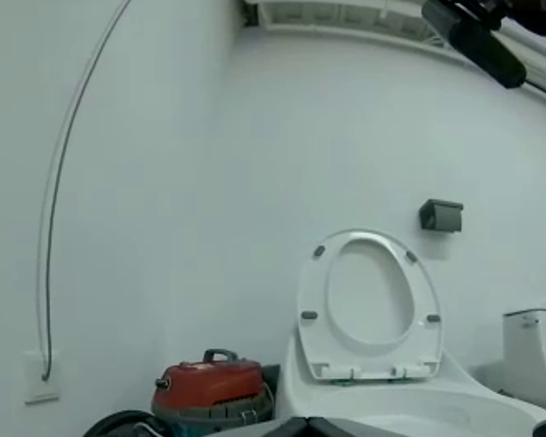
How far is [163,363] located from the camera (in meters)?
0.774

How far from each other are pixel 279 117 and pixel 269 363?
1173mm

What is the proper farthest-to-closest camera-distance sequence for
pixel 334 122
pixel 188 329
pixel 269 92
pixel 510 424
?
1. pixel 269 92
2. pixel 334 122
3. pixel 188 329
4. pixel 510 424

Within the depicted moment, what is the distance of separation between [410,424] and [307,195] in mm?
937

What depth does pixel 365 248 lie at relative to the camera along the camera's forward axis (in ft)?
2.206

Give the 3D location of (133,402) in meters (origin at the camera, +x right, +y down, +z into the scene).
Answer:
(-0.435, 0.505, 0.565)

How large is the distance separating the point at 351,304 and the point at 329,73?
4.741 ft

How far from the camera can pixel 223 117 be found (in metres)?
1.366

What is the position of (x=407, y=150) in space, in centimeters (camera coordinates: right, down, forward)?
(66.4, -37.7, 121.0)

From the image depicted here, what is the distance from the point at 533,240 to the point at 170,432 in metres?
1.790

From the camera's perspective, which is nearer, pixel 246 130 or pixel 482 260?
pixel 482 260

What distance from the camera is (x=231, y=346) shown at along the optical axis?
85.6 cm

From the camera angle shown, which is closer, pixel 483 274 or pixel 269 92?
pixel 483 274

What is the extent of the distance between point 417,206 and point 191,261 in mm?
1023

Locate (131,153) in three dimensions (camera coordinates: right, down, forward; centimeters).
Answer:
(-39.7, -19.9, 70.6)

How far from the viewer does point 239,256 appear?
1016 mm

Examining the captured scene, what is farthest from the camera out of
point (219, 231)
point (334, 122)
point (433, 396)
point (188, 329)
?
point (334, 122)

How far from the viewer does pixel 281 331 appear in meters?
0.870

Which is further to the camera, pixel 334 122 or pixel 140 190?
pixel 334 122

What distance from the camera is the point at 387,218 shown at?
1050 millimetres

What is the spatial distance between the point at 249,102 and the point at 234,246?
2.742 ft

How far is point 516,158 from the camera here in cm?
120.1

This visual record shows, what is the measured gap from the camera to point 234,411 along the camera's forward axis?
0.436 m
